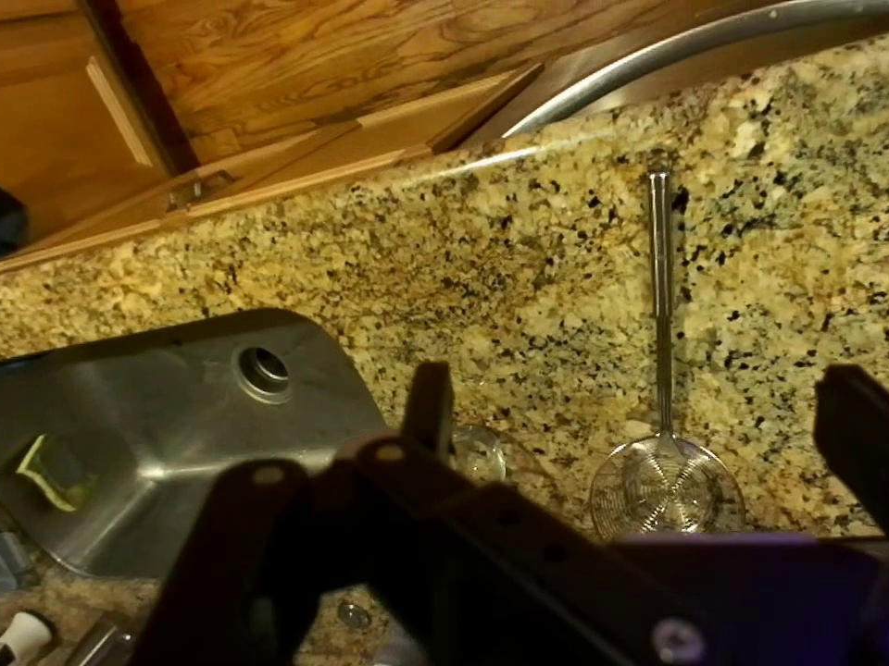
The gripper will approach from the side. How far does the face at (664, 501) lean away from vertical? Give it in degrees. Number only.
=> 84
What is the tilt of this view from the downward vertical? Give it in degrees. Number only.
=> 37
